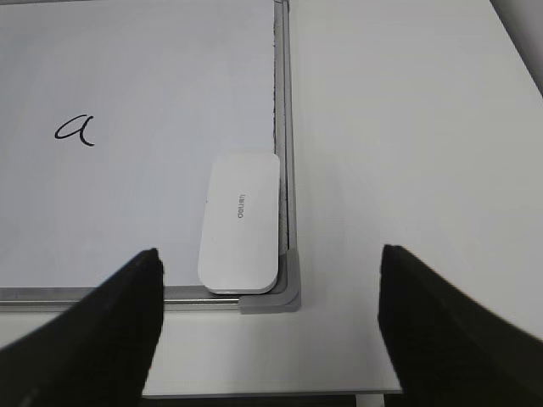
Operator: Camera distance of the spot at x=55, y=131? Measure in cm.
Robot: 45.7 cm
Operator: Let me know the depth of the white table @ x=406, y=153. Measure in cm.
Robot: 42.3 cm
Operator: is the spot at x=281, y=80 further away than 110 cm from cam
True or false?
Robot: false
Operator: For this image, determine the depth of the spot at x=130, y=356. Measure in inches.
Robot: 3.8 in
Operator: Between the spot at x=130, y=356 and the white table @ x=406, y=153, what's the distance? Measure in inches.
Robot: 14.7 in
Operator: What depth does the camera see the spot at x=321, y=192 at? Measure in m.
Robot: 0.400 m
